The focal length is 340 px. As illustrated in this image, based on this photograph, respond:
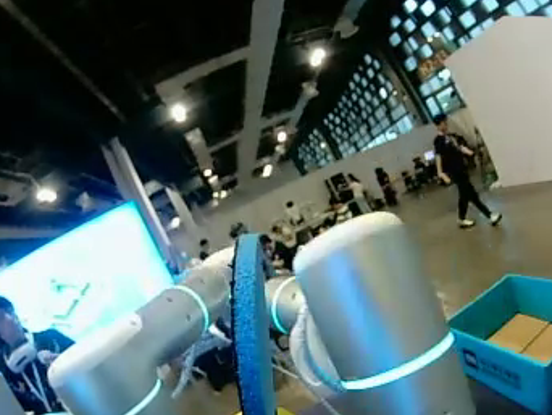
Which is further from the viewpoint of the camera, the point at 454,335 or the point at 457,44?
the point at 457,44

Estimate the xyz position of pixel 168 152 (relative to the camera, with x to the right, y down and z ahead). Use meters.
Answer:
(-2.235, -1.233, 6.934)

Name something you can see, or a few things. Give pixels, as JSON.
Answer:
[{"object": "insole", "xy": [252, 375]}]

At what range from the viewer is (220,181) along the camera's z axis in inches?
284.06

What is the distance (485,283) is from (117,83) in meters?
5.896

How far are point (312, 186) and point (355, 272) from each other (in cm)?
710.1

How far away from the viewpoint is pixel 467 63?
5.100 metres

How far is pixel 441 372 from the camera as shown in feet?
0.623

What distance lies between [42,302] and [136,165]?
17.848 feet

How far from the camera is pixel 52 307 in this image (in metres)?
1.520

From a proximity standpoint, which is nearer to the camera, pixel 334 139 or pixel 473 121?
pixel 473 121

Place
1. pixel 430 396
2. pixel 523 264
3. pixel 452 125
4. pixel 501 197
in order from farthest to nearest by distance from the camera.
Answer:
pixel 452 125 > pixel 501 197 > pixel 523 264 > pixel 430 396

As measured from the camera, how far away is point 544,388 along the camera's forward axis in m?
0.422

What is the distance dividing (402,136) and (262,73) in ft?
11.099

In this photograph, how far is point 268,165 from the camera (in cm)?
752.3

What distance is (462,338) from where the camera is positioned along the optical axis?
686 millimetres

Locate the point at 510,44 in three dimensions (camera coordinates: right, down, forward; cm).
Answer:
(353.3, -278.3, 390.3)

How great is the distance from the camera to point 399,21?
6395mm
